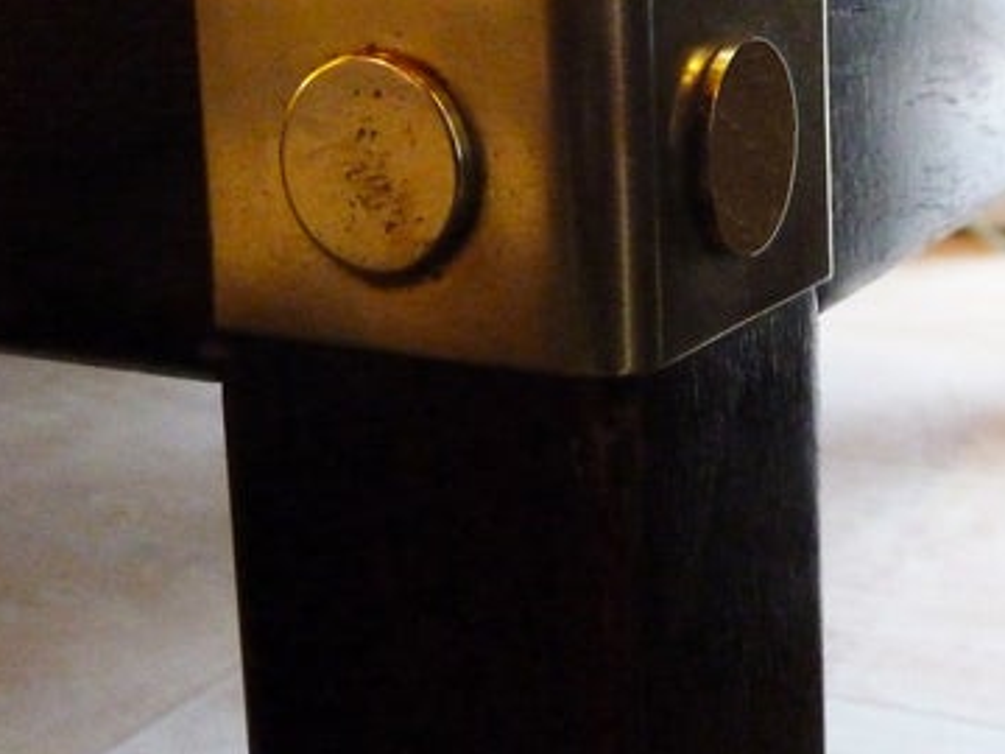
The real-world width of the circular metal cap at (378, 163) is close to 2.0 cm.
The metal corner bracket at (517, 157) is at a depth of 24.0 cm.
Between the circular metal cap at (378, 163) and the metal corner bracket at (517, 157), the distance is 1.4 cm.
